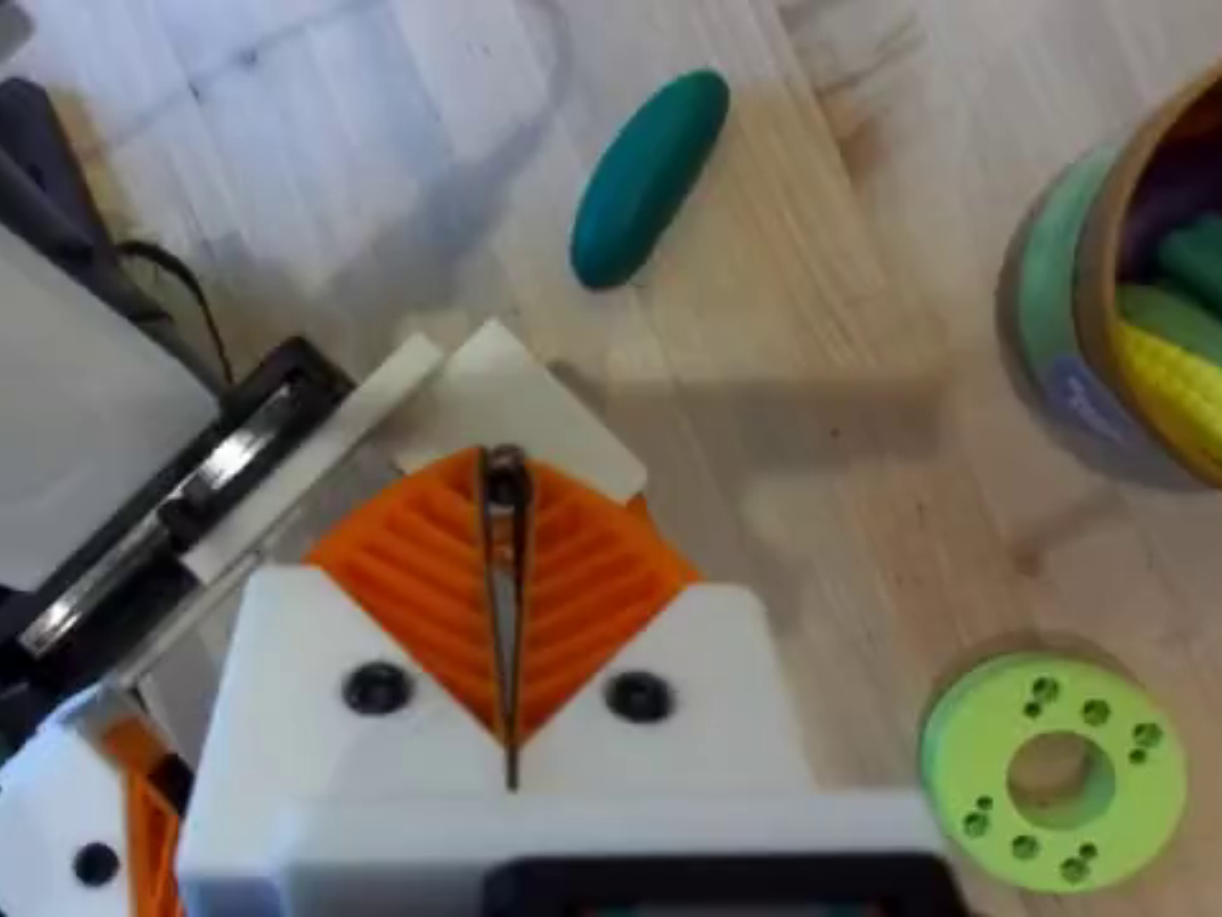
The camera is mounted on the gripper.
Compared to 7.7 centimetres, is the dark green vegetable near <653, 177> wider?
No.
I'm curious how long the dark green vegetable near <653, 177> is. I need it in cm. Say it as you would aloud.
Nine centimetres.
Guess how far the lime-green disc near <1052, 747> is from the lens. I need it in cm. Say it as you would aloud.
Thirty-six centimetres.
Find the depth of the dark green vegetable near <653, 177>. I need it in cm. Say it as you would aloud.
Thirty-four centimetres.
